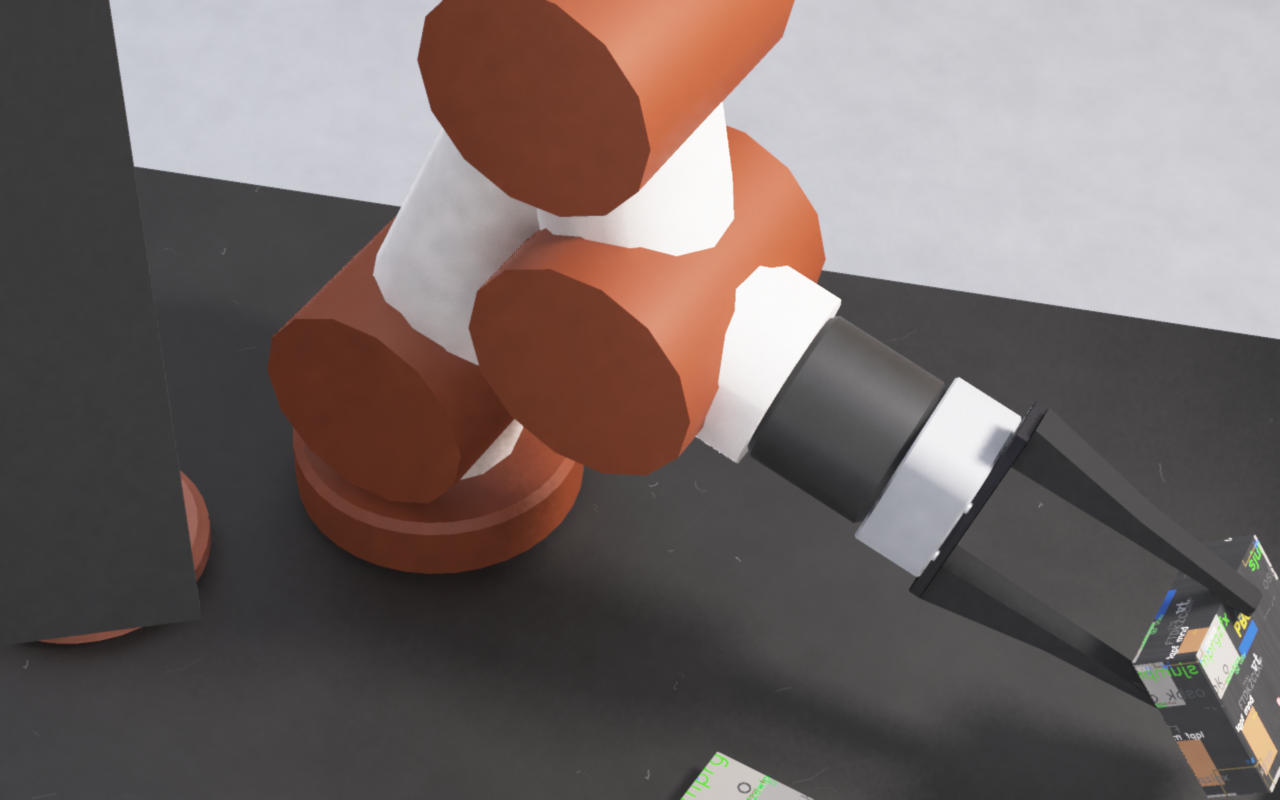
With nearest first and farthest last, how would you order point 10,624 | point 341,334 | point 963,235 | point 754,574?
point 10,624, point 341,334, point 754,574, point 963,235

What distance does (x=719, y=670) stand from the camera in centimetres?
127.2

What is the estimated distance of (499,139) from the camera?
1093 millimetres

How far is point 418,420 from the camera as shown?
1.240 m

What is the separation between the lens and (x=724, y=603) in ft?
4.267

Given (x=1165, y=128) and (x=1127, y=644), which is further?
(x=1165, y=128)

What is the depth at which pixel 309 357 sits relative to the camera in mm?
1254

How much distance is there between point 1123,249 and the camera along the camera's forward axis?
7.988ft

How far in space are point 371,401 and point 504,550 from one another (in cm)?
10.7

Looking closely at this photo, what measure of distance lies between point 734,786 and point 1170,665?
0.688ft

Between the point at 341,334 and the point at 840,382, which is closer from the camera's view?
the point at 840,382

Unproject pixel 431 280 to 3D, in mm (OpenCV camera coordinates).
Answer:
(-90, -52, 1201)

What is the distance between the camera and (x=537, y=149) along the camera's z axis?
1085 mm

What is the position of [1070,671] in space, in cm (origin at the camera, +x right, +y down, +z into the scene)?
(19.8, 12.5, 127.4)

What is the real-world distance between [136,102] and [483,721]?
1434 mm

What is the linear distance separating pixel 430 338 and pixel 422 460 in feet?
0.204

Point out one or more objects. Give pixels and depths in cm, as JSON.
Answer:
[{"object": "box", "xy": [1220, 675], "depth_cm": 110.7}]

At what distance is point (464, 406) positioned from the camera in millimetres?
1234
